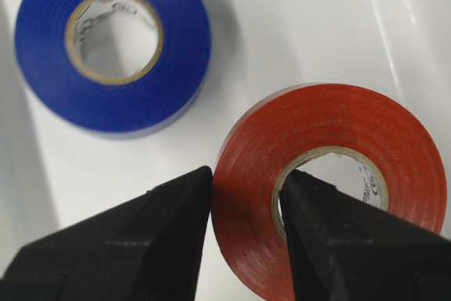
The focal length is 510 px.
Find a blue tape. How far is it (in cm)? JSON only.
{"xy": [133, 106], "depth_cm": 19.3}
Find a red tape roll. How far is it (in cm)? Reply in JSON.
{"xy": [355, 120], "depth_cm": 14.4}
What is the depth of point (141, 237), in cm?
9.4
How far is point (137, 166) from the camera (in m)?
0.21
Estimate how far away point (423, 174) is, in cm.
14.5
